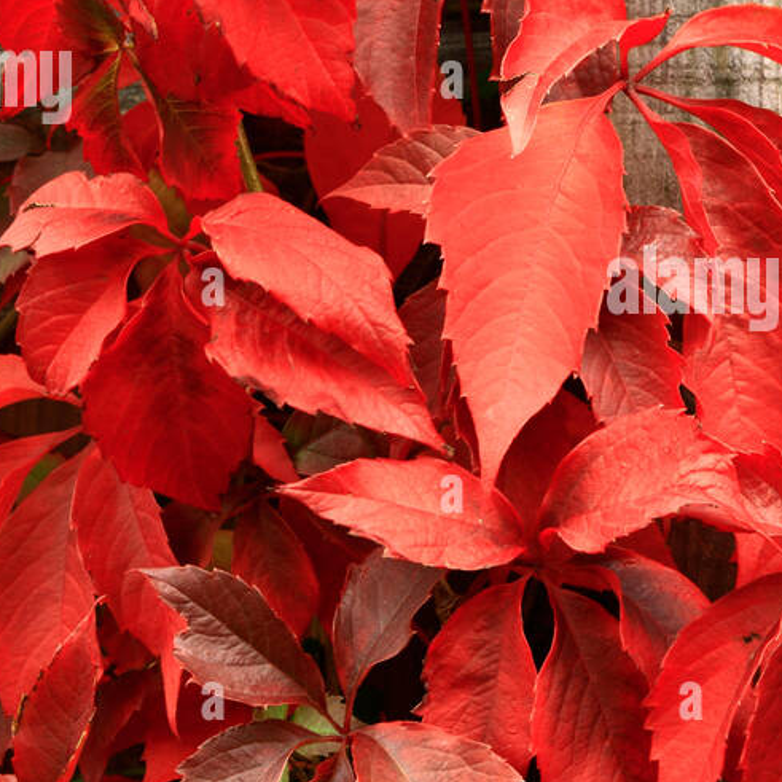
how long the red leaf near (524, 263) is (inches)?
4.5 inches

